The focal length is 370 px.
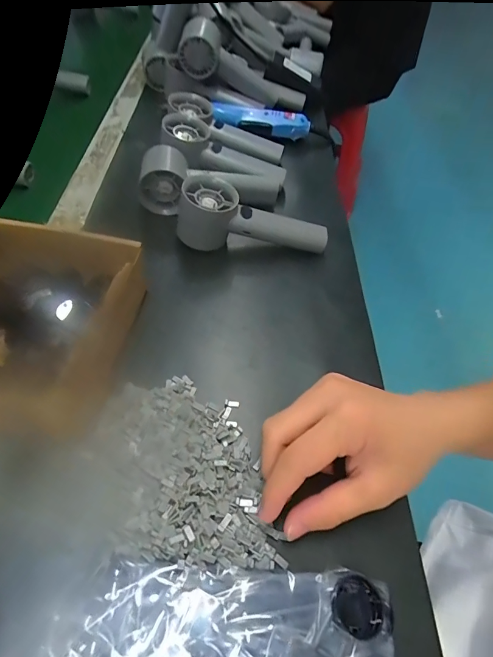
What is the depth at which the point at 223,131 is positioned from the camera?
1.612ft

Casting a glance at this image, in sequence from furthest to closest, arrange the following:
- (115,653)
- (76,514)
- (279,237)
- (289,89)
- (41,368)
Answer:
1. (289,89)
2. (279,237)
3. (41,368)
4. (76,514)
5. (115,653)

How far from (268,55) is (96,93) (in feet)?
0.945

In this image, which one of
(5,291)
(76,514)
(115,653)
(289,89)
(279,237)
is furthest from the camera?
(289,89)

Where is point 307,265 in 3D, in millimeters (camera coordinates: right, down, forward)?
(66, -68, 400)

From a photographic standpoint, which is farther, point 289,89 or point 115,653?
point 289,89

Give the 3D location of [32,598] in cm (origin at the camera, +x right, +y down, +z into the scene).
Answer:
(-12.1, 15.3, 21.1)

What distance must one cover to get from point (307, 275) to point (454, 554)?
1.057 ft

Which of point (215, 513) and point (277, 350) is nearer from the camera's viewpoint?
point (215, 513)

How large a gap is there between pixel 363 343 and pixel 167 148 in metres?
0.312

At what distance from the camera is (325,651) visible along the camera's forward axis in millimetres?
213

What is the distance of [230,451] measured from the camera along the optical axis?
0.905 ft

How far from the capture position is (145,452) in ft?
0.848

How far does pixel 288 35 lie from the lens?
0.858 metres

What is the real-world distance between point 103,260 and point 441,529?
447 mm

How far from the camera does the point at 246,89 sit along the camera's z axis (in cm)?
56.8

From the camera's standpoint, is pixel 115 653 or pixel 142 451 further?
pixel 142 451

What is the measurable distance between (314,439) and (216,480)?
3.08 inches

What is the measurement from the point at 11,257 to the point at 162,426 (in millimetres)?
220

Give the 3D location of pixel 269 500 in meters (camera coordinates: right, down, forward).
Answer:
(0.014, 0.106, 0.230)

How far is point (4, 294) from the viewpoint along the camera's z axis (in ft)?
1.102

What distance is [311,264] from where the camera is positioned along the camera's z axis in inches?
15.78

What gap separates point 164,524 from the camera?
9.36 inches
